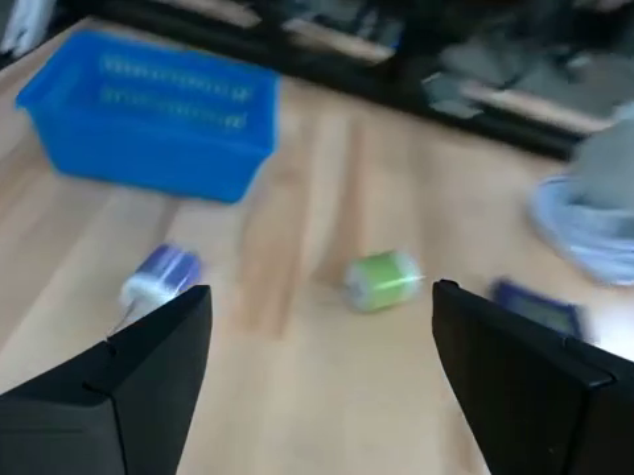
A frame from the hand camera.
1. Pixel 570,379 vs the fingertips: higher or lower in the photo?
lower
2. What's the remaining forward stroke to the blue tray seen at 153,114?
about 27.2cm
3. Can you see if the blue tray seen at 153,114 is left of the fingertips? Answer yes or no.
yes
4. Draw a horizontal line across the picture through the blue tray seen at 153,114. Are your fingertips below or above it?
below
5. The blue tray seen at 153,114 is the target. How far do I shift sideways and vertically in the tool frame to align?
12.4cm left / 2.4cm up
